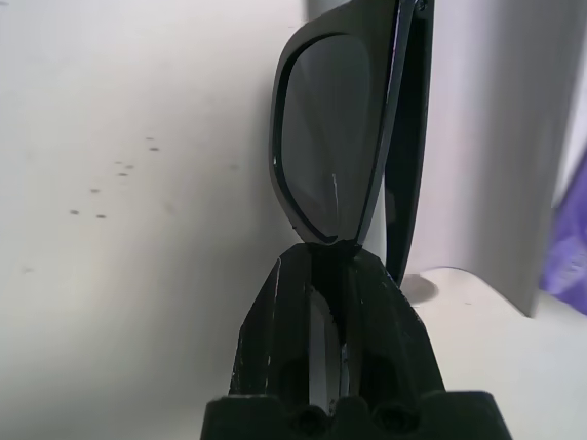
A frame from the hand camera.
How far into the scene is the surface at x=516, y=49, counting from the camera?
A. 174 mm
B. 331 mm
A. 174 mm
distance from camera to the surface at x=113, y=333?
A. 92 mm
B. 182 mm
B. 182 mm
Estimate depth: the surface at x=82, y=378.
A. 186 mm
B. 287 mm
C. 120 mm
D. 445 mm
A. 186 mm
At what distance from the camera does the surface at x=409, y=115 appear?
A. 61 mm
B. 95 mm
B. 95 mm
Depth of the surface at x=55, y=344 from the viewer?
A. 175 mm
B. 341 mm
A. 175 mm
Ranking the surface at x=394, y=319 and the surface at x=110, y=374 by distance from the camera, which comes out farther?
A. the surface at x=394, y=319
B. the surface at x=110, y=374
B. the surface at x=110, y=374
